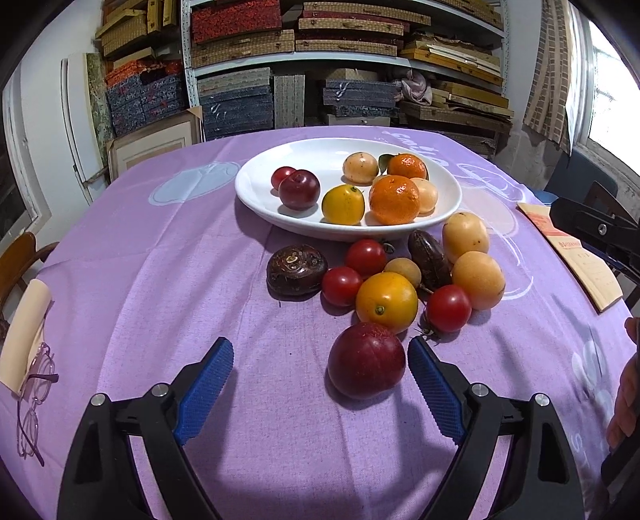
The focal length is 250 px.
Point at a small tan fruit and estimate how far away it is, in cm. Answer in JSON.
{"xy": [403, 266], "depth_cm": 16.1}
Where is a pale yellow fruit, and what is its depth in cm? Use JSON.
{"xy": [476, 271], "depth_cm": 14.1}
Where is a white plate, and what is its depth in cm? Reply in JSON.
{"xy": [323, 156], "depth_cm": 34.0}
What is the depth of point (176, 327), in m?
0.155
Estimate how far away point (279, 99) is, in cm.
105.6
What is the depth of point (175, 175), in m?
0.384
